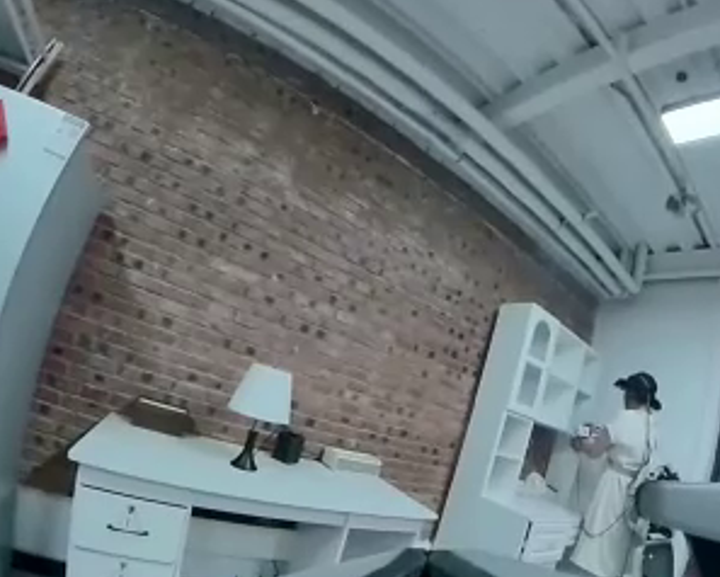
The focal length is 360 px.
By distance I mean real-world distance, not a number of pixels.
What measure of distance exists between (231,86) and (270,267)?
2.900ft

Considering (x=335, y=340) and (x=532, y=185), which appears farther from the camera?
(x=532, y=185)

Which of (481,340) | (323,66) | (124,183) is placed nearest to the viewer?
(124,183)

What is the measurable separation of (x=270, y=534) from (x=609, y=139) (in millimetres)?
2804

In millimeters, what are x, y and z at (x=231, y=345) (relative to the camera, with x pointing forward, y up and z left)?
(1548, -229, 553)

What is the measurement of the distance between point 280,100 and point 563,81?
1.351m

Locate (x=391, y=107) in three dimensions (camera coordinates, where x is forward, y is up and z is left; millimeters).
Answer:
(1865, 935, -140)

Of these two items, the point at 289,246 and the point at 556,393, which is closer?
the point at 289,246

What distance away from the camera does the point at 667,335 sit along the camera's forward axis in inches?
90.05

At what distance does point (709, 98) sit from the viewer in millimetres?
1079

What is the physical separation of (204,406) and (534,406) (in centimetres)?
177.7

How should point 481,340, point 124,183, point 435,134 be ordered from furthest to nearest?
point 481,340 > point 435,134 > point 124,183

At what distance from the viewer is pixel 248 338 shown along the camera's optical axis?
62.40 inches

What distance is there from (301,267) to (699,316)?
291.2cm

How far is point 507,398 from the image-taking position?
1847 millimetres

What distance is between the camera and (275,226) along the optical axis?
5.579 feet

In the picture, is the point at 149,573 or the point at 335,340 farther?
the point at 335,340

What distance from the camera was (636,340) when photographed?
2494 millimetres

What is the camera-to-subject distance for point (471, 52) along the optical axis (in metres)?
1.837

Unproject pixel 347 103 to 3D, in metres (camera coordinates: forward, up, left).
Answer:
(1.950, 0.994, 0.083)

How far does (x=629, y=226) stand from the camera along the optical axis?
2.486 meters

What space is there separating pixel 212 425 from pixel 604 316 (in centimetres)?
318.0

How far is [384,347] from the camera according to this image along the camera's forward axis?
1884mm
